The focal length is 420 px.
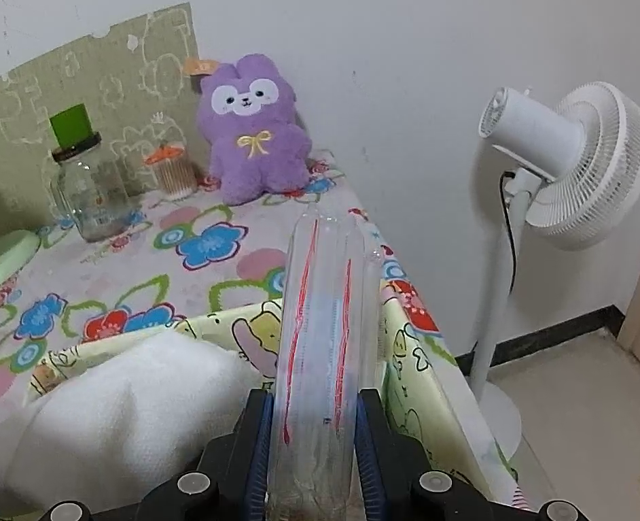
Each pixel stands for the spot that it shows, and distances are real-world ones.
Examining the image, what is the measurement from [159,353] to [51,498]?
53mm

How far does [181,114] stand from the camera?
1.959 ft

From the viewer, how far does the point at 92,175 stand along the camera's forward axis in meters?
0.48

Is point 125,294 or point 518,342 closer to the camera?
point 125,294

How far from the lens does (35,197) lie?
0.60m

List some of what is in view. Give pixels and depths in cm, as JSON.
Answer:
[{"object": "white standing fan", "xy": [560, 158], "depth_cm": 53.9}]

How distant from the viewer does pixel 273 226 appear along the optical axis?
0.47 metres

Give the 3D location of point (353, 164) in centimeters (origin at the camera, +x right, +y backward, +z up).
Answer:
(5.7, -69.9, 16.3)

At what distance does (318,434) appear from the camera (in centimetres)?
10.6

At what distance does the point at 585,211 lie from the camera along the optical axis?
0.49 metres

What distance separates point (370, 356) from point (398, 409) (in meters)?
0.07

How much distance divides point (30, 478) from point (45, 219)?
69.4 centimetres

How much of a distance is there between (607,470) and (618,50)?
0.98 metres

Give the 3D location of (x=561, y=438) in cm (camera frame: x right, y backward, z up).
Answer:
(63.4, -88.6, -44.6)

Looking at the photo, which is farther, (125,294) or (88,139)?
(88,139)

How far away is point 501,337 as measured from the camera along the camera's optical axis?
105.5cm

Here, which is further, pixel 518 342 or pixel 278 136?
pixel 518 342

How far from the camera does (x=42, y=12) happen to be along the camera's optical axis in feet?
1.47
